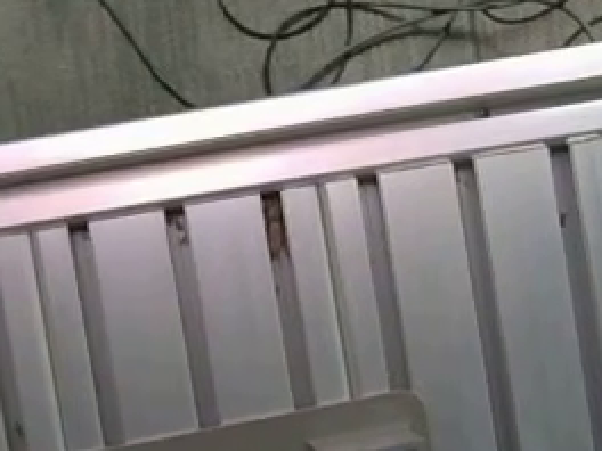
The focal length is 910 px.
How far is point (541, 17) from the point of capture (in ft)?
4.164

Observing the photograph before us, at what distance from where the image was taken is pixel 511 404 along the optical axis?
1.224 ft

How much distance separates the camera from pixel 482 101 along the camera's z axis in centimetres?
38.4

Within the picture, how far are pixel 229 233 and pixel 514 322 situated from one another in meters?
0.123

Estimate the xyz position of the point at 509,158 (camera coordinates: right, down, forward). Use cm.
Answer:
(8.5, -2.7, 38.2)

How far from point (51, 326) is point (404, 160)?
16.0cm

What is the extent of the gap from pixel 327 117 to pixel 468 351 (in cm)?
11.2

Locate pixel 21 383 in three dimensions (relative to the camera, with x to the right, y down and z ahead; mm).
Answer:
(-115, 65, 363)

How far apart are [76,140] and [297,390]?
137 millimetres

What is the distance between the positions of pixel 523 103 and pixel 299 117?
3.68 inches

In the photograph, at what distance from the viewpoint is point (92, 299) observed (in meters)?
0.371

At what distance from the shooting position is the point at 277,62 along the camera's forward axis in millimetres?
1253

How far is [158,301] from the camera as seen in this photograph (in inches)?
14.53

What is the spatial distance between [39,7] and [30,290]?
96.3 centimetres

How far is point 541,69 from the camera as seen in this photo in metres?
0.384

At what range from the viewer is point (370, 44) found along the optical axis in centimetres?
126.0

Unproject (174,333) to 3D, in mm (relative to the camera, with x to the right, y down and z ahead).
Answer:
(-52, 45, 368)

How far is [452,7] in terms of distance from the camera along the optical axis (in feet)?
4.165
